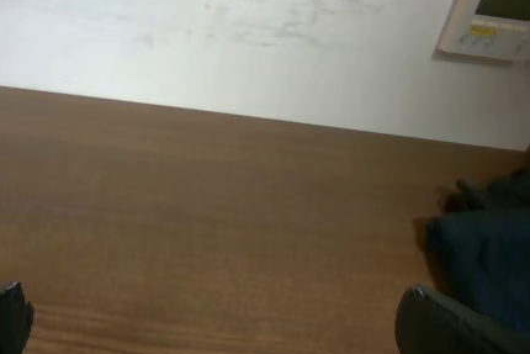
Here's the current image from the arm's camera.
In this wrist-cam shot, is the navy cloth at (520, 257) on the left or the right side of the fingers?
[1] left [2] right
[2]
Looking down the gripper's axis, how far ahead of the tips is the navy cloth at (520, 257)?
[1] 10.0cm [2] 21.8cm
[2]
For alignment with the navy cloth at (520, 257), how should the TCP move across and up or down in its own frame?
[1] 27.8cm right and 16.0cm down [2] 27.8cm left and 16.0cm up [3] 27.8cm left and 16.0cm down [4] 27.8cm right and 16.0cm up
[1]
